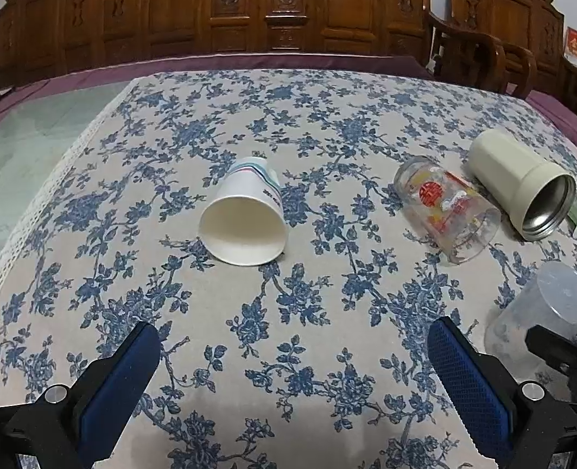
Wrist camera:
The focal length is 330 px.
The picture puts the spot at pixel column 533, row 296 at a depth of 174mm.
The spot at pixel column 146, row 295 has a depth from the camera of 254mm.
Comparing how far the spot at pixel column 571, row 126 and the spot at pixel column 111, row 344 are from the camera, the farther is the spot at pixel column 571, row 126.
The distance from the camera to the spot at pixel column 373, row 439 is 180mm.
Comparing the spot at pixel column 11, row 277 and the spot at pixel column 277, row 79, the more distant object is the spot at pixel column 277, row 79.
